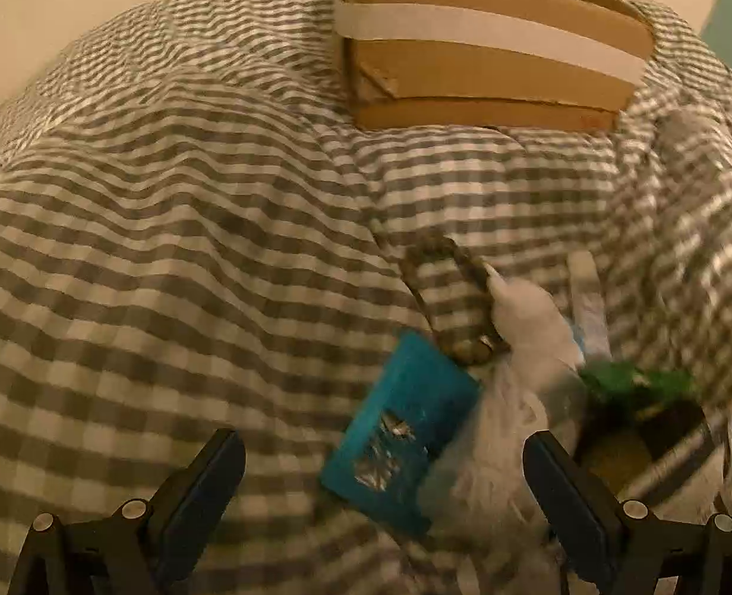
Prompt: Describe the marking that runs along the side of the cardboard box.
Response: A pale horizontal band runs along its side.

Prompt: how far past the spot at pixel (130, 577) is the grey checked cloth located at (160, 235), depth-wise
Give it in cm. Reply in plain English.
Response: 10.6 centimetres.

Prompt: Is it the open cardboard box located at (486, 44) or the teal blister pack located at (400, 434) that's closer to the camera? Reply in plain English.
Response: Pretty sure it's the teal blister pack.

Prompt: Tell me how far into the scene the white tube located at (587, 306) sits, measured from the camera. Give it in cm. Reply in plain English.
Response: I'd say 20.4 centimetres.

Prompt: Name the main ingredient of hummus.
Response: Chickpeas

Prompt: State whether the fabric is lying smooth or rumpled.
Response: The fabric is rumpled, with many folds and creases.

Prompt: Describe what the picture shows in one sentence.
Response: A gripper is held over rumpled checked fabric with a cardboard box at the back and a blue packet, a beaded loop, a white plastic-like bundle and other small items lying on it.

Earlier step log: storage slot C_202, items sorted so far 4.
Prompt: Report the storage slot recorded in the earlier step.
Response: The recorded storage slot was C_202.

